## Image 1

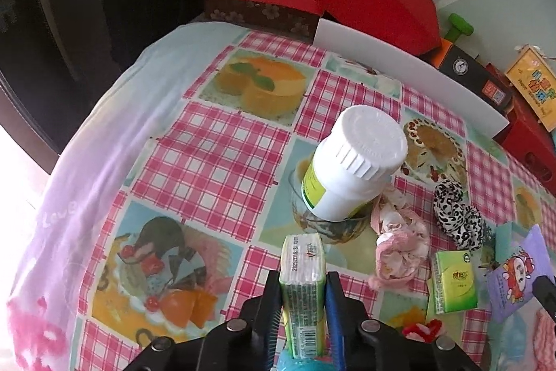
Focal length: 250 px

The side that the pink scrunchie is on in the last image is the right.
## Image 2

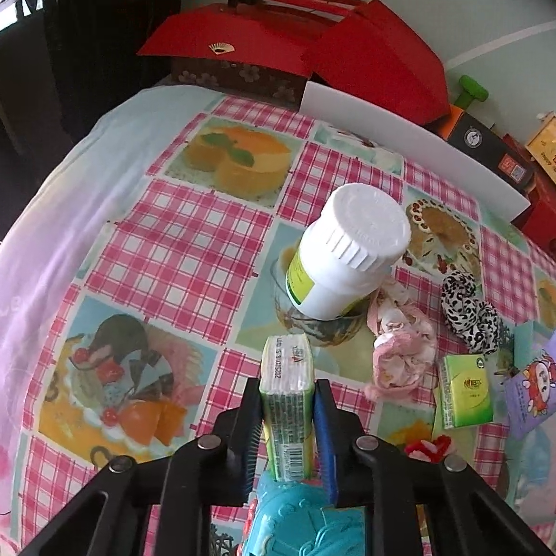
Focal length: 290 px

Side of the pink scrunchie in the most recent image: right.
